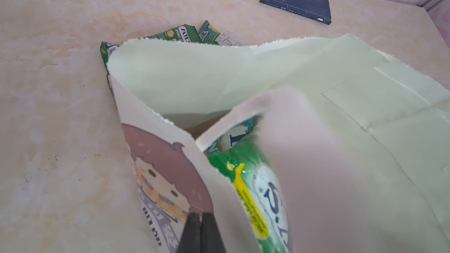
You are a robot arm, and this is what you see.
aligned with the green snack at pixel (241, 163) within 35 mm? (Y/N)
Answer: Y
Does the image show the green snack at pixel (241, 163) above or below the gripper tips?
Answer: above
